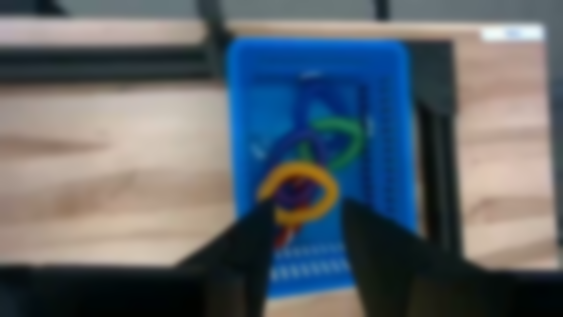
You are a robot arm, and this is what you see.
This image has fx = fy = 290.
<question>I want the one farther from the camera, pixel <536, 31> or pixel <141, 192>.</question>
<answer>Of the two, pixel <536, 31> and pixel <141, 192>, the farther is pixel <536, 31>.</answer>
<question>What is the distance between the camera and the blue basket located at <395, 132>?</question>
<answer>The distance between the lens and the blue basket located at <395, 132> is 193mm.</answer>
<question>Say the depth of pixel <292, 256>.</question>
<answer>The depth of pixel <292, 256> is 209mm.</answer>
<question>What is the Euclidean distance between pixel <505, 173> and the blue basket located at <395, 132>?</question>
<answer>Taking depth into account, pixel <505, 173> and the blue basket located at <395, 132> are 155mm apart.</answer>
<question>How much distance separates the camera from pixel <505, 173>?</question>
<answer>The distance from the camera to pixel <505, 173> comes out to 266mm.</answer>
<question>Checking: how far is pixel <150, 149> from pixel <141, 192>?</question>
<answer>The direct distance between pixel <150, 149> and pixel <141, 192> works out to 33mm.</answer>
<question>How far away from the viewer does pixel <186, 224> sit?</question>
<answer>The camera is separated from pixel <186, 224> by 218mm.</answer>
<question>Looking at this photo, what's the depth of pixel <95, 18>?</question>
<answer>From where the picture was taken, pixel <95, 18> is about 205mm away.</answer>
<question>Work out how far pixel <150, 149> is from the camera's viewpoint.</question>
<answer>Along the camera's viewing axis, pixel <150, 149> is 213mm out.</answer>
